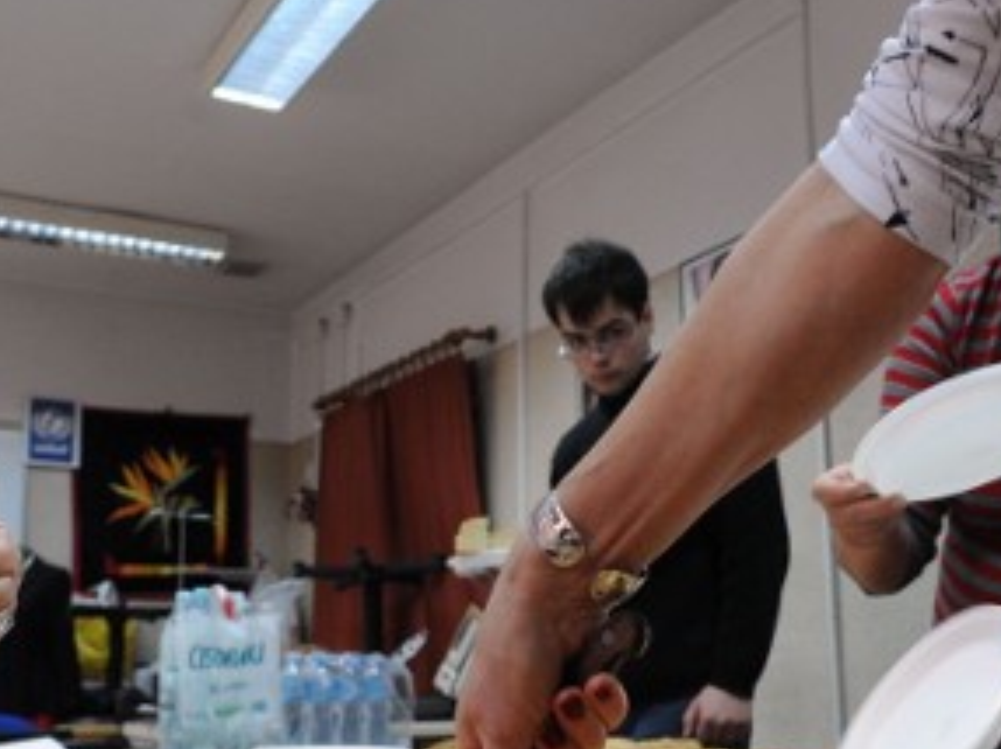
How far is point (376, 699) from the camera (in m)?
2.480
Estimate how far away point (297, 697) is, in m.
2.395
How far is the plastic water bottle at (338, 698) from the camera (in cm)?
242.8
